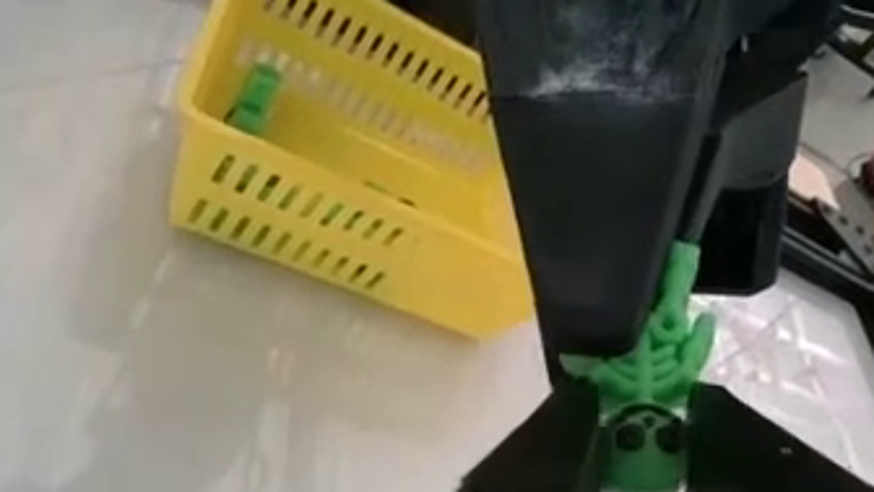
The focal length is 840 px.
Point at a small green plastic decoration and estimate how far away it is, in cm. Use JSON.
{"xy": [646, 378], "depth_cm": 11.3}
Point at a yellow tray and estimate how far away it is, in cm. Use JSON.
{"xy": [362, 196], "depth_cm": 27.0}
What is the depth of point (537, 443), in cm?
8.4
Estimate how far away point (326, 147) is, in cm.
35.6
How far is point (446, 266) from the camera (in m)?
0.303
